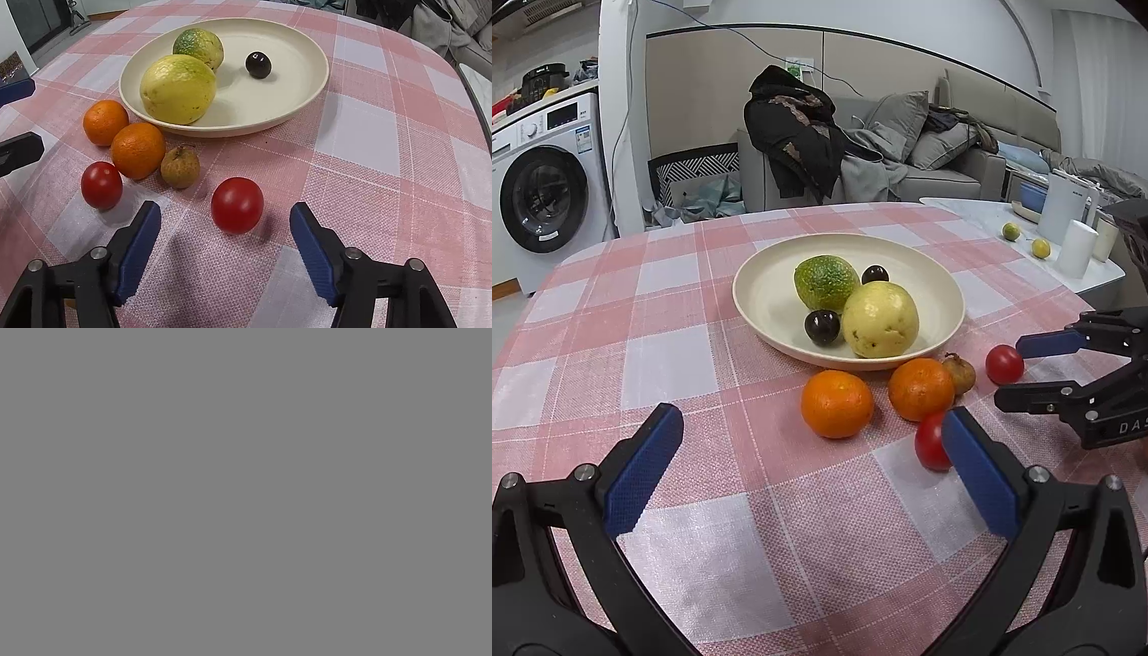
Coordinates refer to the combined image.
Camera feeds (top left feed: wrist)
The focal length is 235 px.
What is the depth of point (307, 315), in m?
0.09
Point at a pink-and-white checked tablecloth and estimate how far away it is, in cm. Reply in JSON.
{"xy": [359, 144], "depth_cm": 15.8}
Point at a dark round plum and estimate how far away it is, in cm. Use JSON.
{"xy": [258, 64], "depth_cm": 19.7}
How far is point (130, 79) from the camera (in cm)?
20.7
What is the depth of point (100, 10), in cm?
174.7
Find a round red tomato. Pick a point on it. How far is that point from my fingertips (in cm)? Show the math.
Where the fingertips would meet: pixel (226, 212), depth: about 12.9 cm
Round red tomato: pixel (237, 204), depth: about 11.2 cm
Ahead = object depth - fingertip depth = 11.2 - 12.9 = -1.7 cm
Right of the fingertips: about 0.5 cm
Down from the fingertips: about -0.9 cm
Distance = sqrt(ahead^2 + right^2 + down^2) = sqrt((-1.7)^2 + 0.5^2 + (-0.9)^2) = 2.0 cm
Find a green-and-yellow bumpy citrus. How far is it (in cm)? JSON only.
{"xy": [199, 47], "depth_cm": 20.0}
